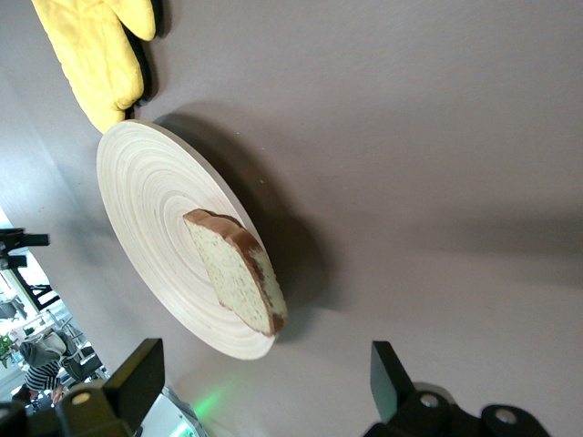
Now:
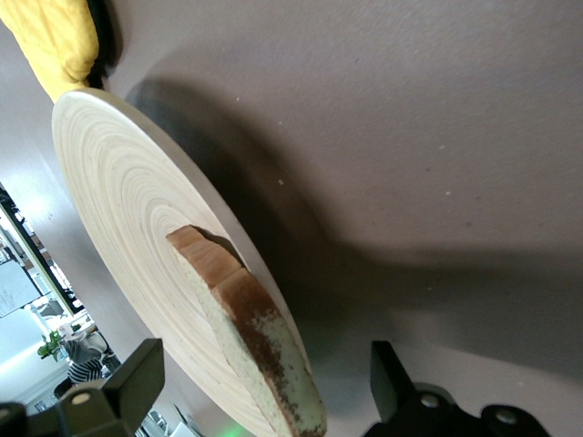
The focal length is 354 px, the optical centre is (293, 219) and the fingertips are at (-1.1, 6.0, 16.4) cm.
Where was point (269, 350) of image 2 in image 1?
[257, 267]
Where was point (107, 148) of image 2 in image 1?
[140, 156]
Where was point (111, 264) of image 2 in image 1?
[125, 242]
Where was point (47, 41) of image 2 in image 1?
[107, 85]
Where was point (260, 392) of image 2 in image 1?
[249, 300]
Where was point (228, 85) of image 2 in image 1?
[231, 123]
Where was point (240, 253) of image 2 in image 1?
[241, 219]
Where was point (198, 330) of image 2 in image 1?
[194, 289]
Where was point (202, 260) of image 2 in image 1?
[216, 225]
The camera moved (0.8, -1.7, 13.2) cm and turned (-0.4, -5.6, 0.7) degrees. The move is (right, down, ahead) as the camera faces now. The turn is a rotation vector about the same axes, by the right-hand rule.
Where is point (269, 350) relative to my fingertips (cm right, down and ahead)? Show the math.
Same point in image 1: (257, 267)
Lens distortion: small
With the camera's turn undone = (257, 267) rotated by (0.4, 5.6, -0.7) degrees = (292, 264)
Shift in y = 264 - 350 = -86 px
Pixels from centre = 264 - 219 = 45 px
Depth = (focal length * move down - pixels from centre * move ahead) / shift = (354 * (-1.7) - 45 * 13.2) / (-86) = (-601.8 - 594) / (-86) = -1195.8 / (-86) = 13.9 cm
Right of the camera = (x - centre x) * depth / focal length = (269 - 293) * 13.9 / 354 = -0.9 cm
Down from the camera = (y - centre y) * depth / focal length = (350 - 219) * 13.9 / 354 = 5.1 cm
Offset = (right, down, depth) - fingertips = (-0.9, 5.1, 13.9) - (-1.1, 6.0, 16.4) = (0.2, -0.9, -2.5) cm
Between the fingers? maybe
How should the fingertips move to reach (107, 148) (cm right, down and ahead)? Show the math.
Same point in image 1: (140, 156)
Lens distortion: small
With the camera's turn undone = (140, 156) rotated by (0.4, 5.6, -0.7) degrees = (179, 157)
Shift in x = 179 - 107 = 72 px
Pixels from centre = 179 - 293 = -114 px
Depth = (focal length * move right - pixels from centre * move ahead) / shift = (354 * 0.8 - (-114) * 13.2) / 72 = (283.2 - (-1504.8)) / 72 = 1788 / 72 = 24.8 cm
Right of the camera ≈ -13.3 cm
Down from the camera ≈ -5.0 cm
Offset = (right, down, depth) - fingertips = (-13.3, -5.0, 24.8) - (-1.1, 6.0, 16.4) = (-12.2, -11.0, 8.4) cm
Between the fingers? no
